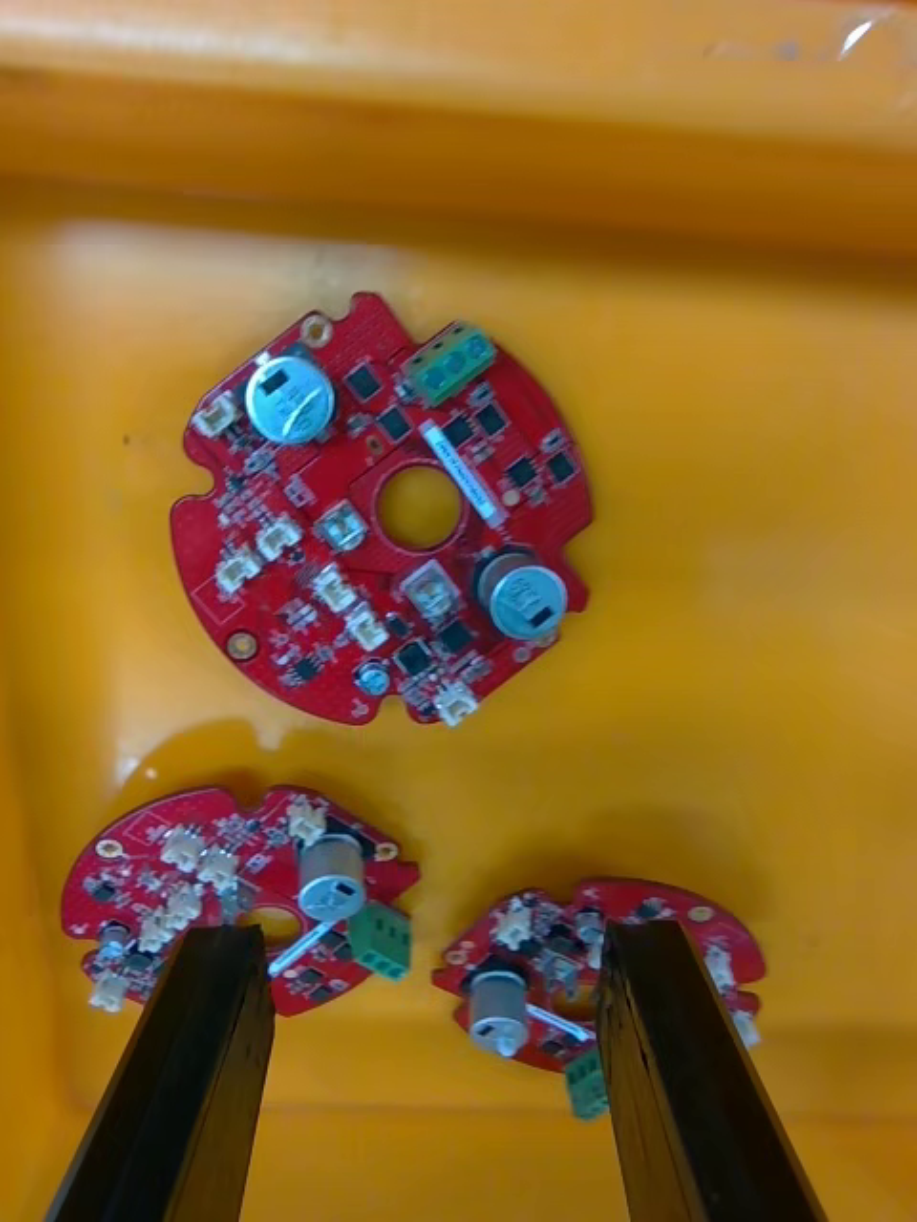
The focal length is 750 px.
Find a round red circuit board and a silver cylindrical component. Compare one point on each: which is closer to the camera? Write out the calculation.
Round red circuit board: pixel (268, 566), depth ≈ 16.3 cm
Silver cylindrical component: pixel (497, 1007), depth ≈ 20.5 cm
Comparison: 16.3 < 20.5
Answer: round red circuit board
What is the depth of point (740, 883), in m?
0.214
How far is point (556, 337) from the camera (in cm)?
16.0
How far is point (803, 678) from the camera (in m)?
0.191
